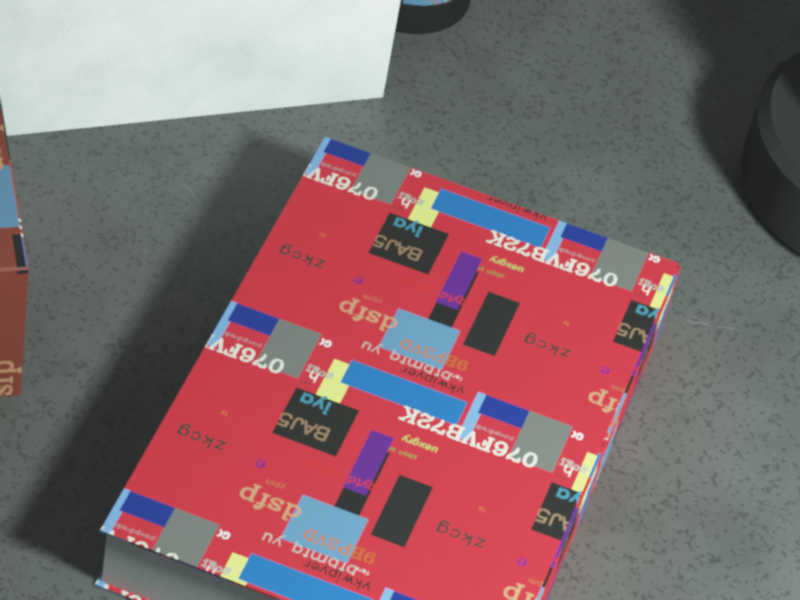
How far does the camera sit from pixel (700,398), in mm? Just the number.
1027
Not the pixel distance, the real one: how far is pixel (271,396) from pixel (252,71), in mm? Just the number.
162
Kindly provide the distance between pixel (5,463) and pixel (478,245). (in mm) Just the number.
180
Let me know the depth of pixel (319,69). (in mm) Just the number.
1087
